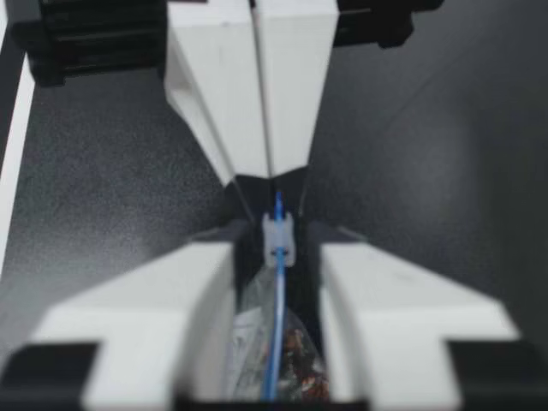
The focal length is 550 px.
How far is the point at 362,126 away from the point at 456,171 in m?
0.06

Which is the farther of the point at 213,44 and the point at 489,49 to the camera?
the point at 489,49

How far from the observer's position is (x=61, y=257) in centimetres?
29.4

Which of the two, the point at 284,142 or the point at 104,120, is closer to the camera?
the point at 284,142

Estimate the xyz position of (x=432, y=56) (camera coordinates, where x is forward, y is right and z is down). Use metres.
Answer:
(0.365, 0.108, -0.105)

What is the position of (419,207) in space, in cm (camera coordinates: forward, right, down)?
(31.5, 8.5, -0.3)

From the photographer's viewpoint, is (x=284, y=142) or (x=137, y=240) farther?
(x=137, y=240)

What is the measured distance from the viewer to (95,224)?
302 millimetres

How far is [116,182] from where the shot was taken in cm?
31.4

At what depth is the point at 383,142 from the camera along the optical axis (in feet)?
1.09

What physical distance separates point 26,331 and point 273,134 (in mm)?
199

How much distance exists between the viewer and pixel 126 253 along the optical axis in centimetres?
29.5

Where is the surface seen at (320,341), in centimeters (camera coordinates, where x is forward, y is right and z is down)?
(27.7, 2.5, 6.5)

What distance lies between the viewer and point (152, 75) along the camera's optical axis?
1.135ft

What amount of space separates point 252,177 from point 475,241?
0.654 ft

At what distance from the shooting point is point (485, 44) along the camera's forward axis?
37.4 cm

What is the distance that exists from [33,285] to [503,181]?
0.27m

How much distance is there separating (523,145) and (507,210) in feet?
0.16

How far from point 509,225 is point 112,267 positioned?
22.3cm

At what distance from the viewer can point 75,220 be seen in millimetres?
303

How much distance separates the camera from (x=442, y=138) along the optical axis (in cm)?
33.6
